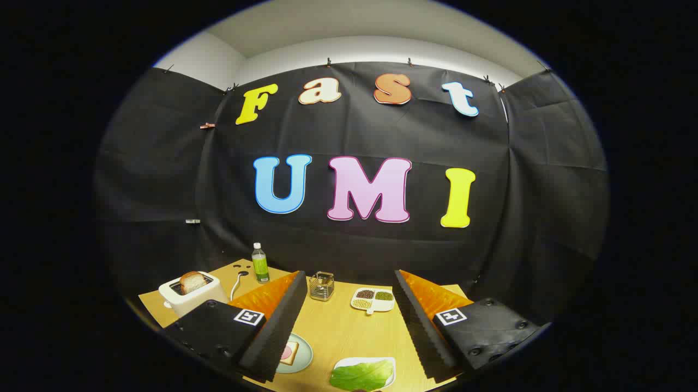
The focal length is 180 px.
how about the wooden table located at (338, 332), is it farther than 90 cm from the camera
True or false? -> False
How much is the distance from the point at (356, 189) to the green bottle located at (260, 263)? Give it in cm. -> 56.5
Camera-to-green bottle located at (260, 263) range? Give it in cm. -> 64.4
